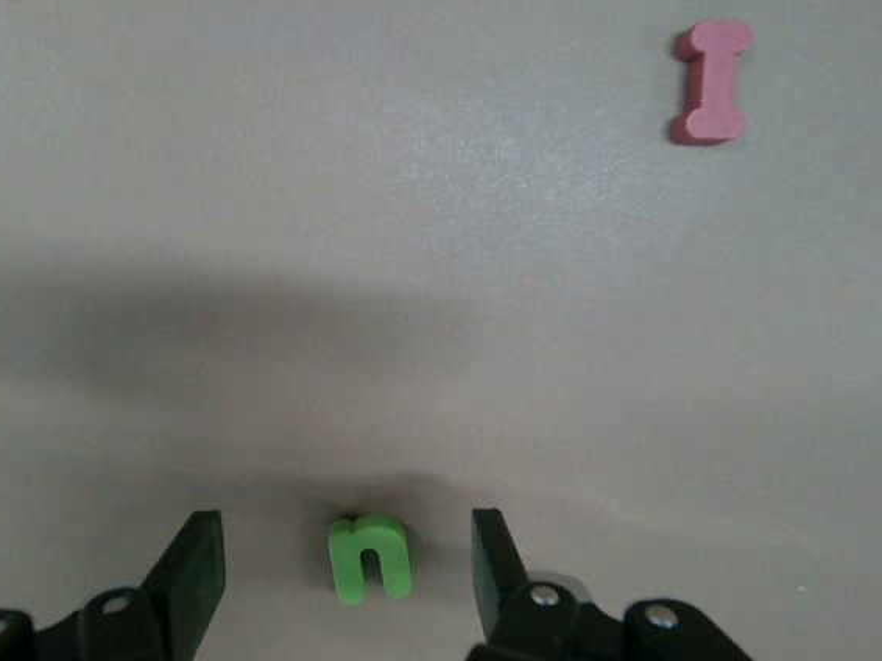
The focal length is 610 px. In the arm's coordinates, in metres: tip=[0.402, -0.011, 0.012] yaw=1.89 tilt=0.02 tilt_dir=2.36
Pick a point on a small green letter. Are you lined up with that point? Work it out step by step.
Small green letter: pixel (370, 530)
Where the gripper would land: (349, 502)
Gap right in the image ≈ 0.007 m
Gap up in the image ≈ -0.005 m
Image right, in the arm's axes = (cos(yaw), sin(yaw)) = (cos(1.89), sin(1.89)) = (-0.314, 0.949)
Image up, in the arm's axes = (-sin(yaw), cos(yaw)) = (-0.949, -0.314)
Move = gap right × image right + gap up × image up = 0.007 × (-0.314, 0.949) + (-0.005) × (-0.949, -0.314) = (0.003, 0.008) m
Target = tip + move = (0.402, -0.011) + (0.003, 0.008) = (0.405, -0.003) m
Distance to move = √(0.003² + 0.008²) = 0.009 m
Lined up (within 0.02 m)? 0.009 < 0.02, so yes
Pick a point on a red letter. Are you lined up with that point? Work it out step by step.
Red letter: pixel (711, 81)
Where the gripper would land: (349, 502)
Gap right in the image ≈ 0.102 m
Gap up in the image ≈ 0.122 m
Image right, in the arm's axes = (cos(yaw), sin(yaw)) = (cos(1.89), sin(1.89)) = (-0.314, 0.949)
Image up, in the arm's axes = (-sin(yaw), cos(yaw)) = (-0.949, -0.314)
Move = gap right × image right + gap up × image up = 0.102 × (-0.314, 0.949) + 0.122 × (-0.949, -0.314) = (-0.148, 0.058) m
Target = tip + move = (0.402, -0.011) + (-0.148, 0.058) = (0.254, 0.047) m
Distance to move = √((-0.148)² + 0.058²) = 0.159 m
Lined up (within 0.02 m)? 0.159 ≥ 0.02, so no
